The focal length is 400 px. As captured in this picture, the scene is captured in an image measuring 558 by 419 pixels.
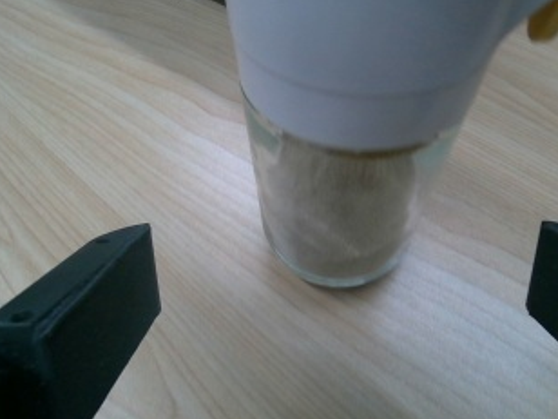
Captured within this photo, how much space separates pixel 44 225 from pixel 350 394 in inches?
5.92

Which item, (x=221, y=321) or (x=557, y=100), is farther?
(x=557, y=100)

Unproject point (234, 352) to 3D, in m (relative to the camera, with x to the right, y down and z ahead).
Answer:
(-0.017, 0.056, 0.156)

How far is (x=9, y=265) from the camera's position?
172mm

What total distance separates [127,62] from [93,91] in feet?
0.102

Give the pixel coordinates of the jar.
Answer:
[343, 164]

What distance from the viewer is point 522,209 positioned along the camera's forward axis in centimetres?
18.9

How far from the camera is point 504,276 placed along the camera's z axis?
172mm

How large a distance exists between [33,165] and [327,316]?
0.528 feet

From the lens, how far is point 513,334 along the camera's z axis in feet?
0.519

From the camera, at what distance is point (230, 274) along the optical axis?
17.4 cm

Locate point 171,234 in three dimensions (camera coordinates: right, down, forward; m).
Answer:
(-0.049, 0.012, 0.185)

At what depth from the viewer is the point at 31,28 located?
0.270 m

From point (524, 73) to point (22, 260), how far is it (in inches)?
11.85

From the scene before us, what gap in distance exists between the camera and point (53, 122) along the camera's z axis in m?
0.220

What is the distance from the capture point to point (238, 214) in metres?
0.191

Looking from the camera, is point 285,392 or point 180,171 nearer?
point 285,392

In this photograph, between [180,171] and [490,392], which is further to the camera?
[180,171]
